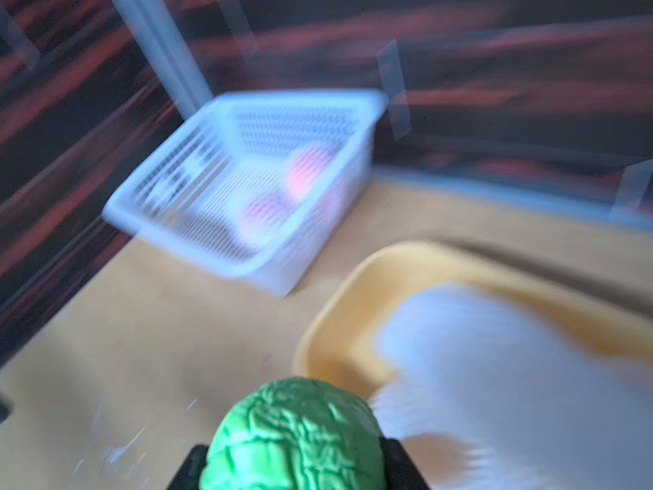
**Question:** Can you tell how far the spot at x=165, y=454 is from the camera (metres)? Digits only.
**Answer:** 0.330

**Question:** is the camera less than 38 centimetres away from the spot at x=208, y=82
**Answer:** no

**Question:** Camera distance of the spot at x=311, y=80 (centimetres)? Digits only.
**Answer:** 49.2

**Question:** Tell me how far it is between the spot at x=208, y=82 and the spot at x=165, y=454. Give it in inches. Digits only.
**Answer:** 23.4

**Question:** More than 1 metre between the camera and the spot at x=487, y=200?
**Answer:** no

